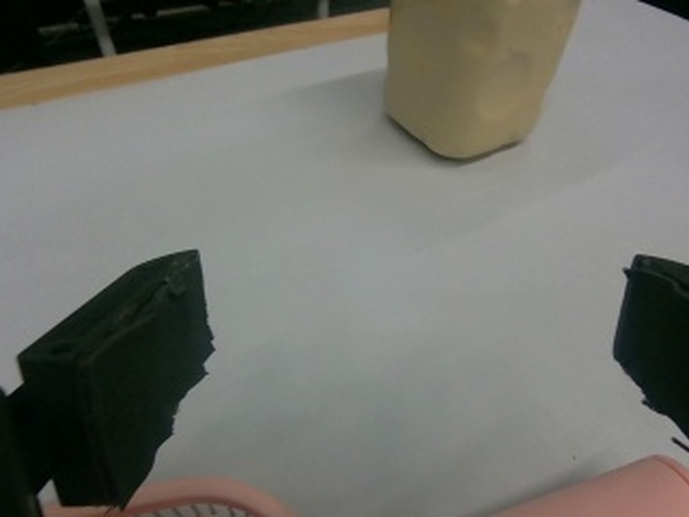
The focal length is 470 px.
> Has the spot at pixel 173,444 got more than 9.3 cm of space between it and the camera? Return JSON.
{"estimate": true}
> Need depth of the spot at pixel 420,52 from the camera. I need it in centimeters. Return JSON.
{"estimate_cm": 25.5}
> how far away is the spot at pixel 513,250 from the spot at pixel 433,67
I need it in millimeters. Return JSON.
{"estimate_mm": 108}
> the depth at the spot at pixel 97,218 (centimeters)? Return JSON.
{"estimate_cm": 24.4}
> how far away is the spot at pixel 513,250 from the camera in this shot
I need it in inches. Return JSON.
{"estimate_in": 9.4}
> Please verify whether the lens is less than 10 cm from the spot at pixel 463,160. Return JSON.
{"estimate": false}
